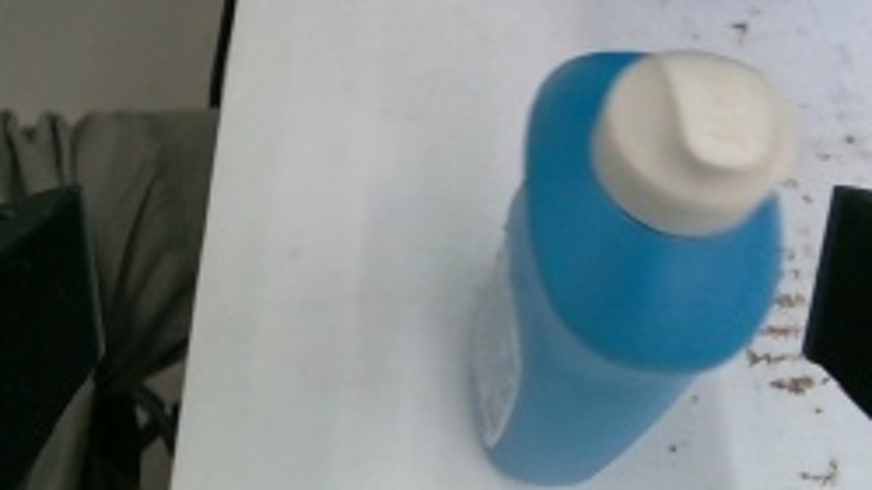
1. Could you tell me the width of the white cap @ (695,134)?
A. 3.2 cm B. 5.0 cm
A
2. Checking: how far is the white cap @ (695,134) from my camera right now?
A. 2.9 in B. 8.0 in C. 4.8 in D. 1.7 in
C
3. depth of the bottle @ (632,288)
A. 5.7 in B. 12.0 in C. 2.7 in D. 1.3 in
A
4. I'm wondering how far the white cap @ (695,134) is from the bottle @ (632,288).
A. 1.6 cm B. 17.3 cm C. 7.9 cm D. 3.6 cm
D
